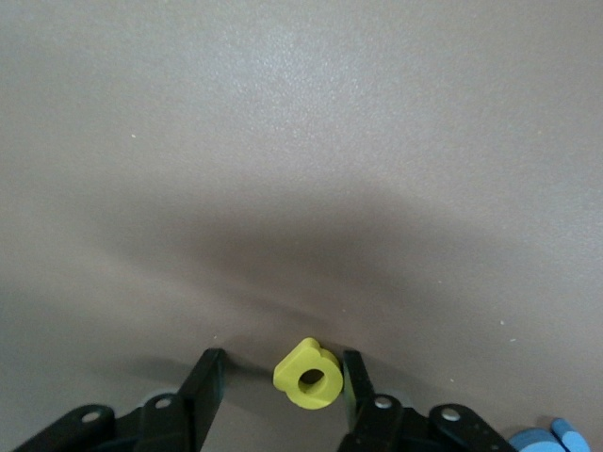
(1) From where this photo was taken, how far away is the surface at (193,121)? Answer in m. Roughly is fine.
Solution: Roughly 0.14m.
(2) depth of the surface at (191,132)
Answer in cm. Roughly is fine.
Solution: Roughly 14cm.
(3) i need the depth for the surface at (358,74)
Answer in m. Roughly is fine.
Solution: Roughly 0.13m.
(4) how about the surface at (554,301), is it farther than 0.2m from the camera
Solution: Nope.
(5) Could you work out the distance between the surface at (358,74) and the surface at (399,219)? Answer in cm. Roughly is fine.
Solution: Roughly 6cm.
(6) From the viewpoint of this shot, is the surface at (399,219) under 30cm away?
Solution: Yep.
